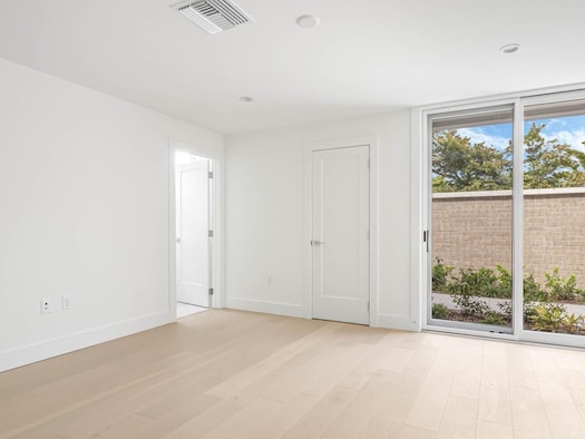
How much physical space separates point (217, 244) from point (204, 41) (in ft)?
9.97

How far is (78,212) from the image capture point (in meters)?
3.53

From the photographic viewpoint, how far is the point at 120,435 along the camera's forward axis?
2.01 m

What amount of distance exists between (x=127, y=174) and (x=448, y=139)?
140 inches

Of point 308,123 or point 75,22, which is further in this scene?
point 308,123

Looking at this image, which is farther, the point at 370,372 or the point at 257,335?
the point at 257,335

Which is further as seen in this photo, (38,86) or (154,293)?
(154,293)

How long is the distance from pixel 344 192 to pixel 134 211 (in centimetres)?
242

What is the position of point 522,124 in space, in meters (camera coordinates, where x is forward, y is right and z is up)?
(3.68, 2.33, 0.96)

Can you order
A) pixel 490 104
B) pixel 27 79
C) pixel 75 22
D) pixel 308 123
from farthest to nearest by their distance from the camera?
1. pixel 308 123
2. pixel 490 104
3. pixel 27 79
4. pixel 75 22

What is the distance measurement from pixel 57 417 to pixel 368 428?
1865 millimetres

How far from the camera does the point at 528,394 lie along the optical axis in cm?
245

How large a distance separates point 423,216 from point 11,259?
3932mm

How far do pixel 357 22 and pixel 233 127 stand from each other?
9.21ft

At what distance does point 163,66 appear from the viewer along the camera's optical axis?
3102 mm

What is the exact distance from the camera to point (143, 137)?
4.18 m

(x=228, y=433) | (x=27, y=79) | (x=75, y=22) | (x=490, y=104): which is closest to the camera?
(x=228, y=433)

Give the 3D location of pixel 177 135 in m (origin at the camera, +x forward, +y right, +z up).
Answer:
(4.62, -1.42, 1.03)

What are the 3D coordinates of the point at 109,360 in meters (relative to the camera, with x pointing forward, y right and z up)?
(3.17, -1.58, -1.22)

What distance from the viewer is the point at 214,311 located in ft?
16.6

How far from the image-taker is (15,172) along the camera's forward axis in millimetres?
3075

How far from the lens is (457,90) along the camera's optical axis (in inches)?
141

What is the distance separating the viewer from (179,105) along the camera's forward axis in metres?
4.09
